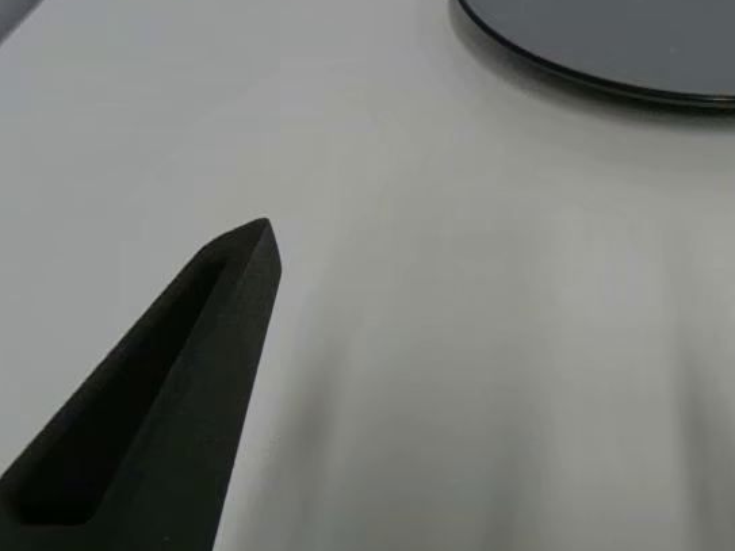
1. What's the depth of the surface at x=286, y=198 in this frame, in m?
Somewhere near 0.316 m.
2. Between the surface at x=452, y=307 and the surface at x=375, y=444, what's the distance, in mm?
Best guess: 53 mm.
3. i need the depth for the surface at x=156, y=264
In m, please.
It's roughly 0.298 m from the lens.
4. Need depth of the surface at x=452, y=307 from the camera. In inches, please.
I'd say 10.5 in.
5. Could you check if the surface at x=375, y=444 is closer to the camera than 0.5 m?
yes
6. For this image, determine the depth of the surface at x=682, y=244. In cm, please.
Approximately 27.2 cm.
